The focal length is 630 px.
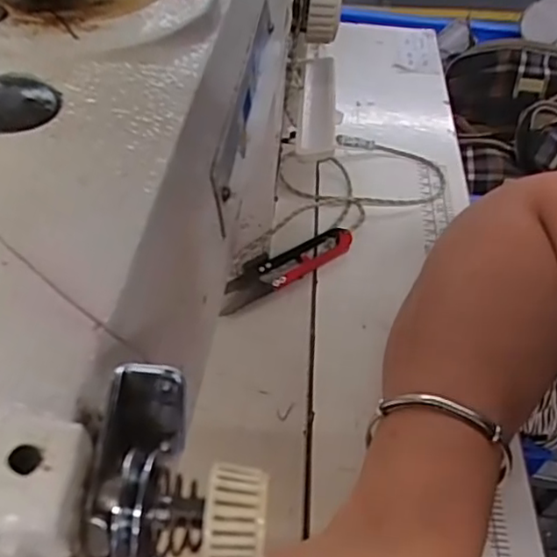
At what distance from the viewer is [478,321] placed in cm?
30.7

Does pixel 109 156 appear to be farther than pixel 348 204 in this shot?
No

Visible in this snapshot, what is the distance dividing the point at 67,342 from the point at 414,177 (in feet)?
1.327

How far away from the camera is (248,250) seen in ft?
1.249

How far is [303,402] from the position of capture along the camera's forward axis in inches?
13.53

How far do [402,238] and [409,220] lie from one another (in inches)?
0.70

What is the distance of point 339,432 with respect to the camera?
33.3 centimetres

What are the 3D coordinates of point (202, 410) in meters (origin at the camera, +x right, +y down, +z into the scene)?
(-0.041, 0.070, 0.336)

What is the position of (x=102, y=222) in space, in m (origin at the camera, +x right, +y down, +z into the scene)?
(-0.032, -0.010, 0.116)

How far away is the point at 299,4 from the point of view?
14.30 inches

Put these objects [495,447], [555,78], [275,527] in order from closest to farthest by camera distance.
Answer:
[495,447] < [275,527] < [555,78]

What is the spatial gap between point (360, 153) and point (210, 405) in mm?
240

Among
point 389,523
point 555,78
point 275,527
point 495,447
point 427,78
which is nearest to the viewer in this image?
point 389,523

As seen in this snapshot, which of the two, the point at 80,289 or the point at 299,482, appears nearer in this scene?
the point at 80,289

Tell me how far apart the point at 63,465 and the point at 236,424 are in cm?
25.4

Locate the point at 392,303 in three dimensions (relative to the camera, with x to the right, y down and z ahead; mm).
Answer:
(71, 16, 394)

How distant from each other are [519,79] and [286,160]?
321 millimetres

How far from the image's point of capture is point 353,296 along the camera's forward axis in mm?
397

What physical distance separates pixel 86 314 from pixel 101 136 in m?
0.044

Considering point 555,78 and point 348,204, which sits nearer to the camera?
point 348,204

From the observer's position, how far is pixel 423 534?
9.36 inches

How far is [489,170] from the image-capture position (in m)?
0.579

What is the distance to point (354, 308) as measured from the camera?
390mm
